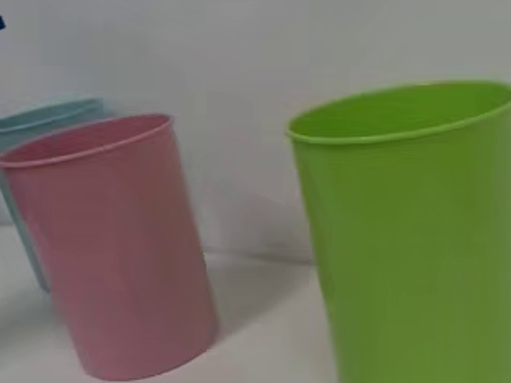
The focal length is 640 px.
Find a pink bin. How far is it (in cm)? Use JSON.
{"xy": [116, 248], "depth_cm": 53.8}
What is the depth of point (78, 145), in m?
0.641
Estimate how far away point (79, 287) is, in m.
0.558
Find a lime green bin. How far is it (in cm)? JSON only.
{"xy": [413, 248], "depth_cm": 38.8}
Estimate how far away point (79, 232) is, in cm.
52.6
